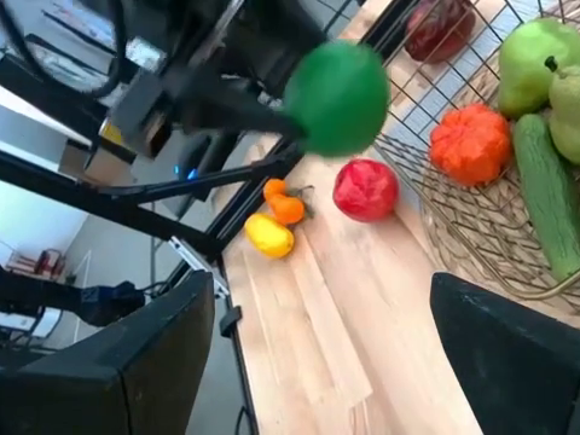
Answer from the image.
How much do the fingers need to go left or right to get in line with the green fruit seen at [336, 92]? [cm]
right: 1.5 cm
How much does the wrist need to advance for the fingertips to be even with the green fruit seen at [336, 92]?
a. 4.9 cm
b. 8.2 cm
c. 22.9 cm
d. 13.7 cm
d
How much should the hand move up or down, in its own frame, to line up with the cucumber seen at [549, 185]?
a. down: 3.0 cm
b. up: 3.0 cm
a
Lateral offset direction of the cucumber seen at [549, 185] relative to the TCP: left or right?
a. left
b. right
b
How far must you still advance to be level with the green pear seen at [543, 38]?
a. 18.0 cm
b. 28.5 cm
b
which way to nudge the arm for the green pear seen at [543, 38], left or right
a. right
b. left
a
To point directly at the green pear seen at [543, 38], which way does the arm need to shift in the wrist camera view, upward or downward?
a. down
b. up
b
